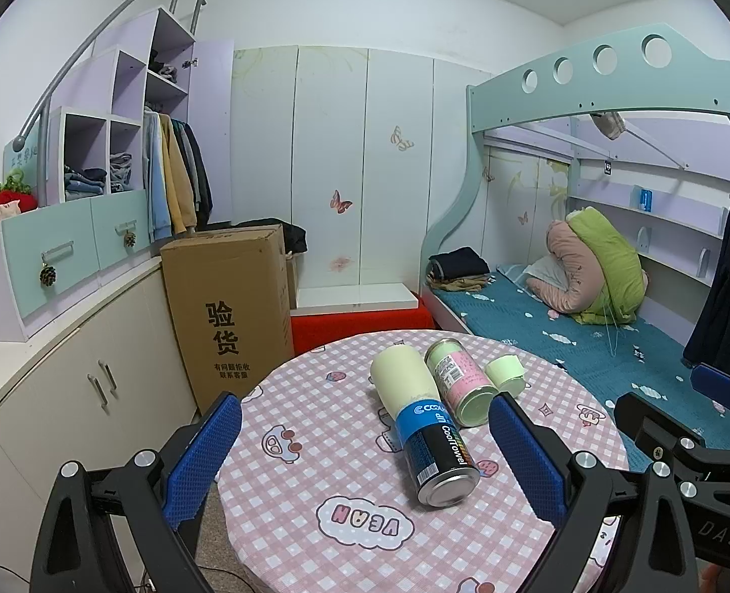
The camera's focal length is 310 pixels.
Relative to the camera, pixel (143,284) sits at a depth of eighty-five centimetres.
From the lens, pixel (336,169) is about one hundred sixty-two centimetres away.
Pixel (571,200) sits one hundred eighty-two centimetres from the camera.
